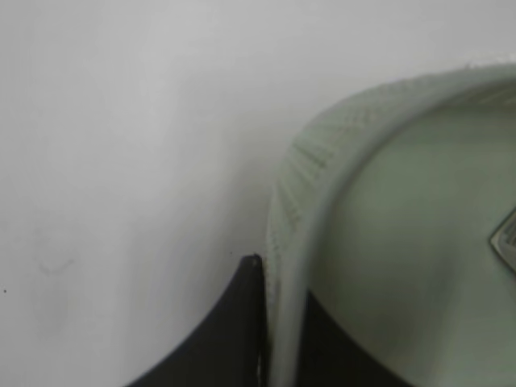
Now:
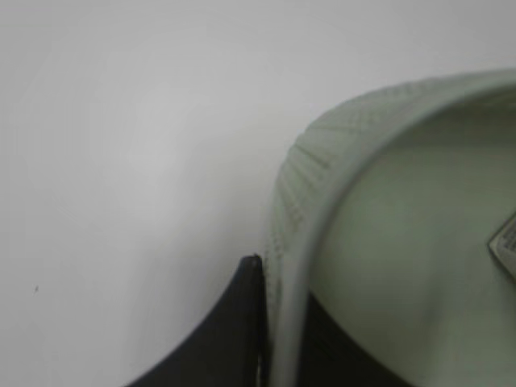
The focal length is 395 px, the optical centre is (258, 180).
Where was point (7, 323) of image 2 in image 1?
out of view
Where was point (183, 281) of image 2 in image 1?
out of view
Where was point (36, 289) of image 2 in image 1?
out of view
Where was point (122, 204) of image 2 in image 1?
out of view
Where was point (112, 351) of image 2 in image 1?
[107, 58]
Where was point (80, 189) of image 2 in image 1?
out of view
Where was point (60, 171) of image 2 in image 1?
out of view
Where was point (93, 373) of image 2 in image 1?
[83, 85]
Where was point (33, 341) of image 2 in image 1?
[2, 34]
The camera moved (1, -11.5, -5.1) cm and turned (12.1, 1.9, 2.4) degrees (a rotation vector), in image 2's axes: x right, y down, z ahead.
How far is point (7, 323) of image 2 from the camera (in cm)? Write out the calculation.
Same point in image 1: out of view, so can't triangulate
Estimated depth ≈ 22.9 cm
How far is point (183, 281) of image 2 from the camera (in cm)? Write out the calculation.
Same point in image 1: out of view, so can't triangulate
Estimated depth ≈ 24.5 cm
